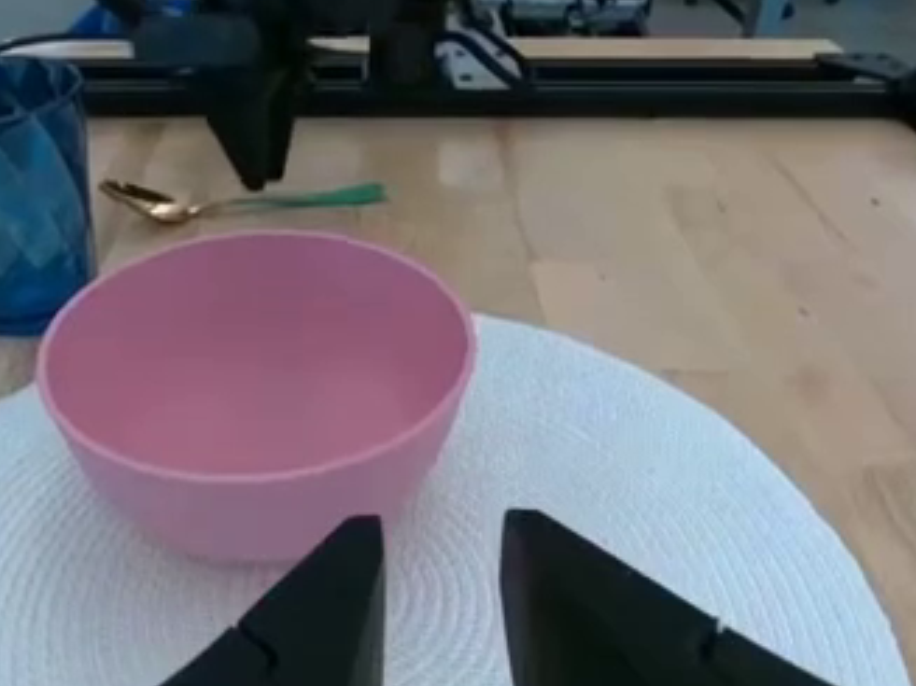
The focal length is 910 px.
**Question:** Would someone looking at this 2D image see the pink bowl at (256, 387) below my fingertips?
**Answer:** no

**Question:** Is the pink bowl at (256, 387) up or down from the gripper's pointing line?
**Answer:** down

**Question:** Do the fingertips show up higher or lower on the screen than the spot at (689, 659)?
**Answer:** higher

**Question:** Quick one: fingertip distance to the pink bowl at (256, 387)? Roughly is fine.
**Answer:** ~0.28m

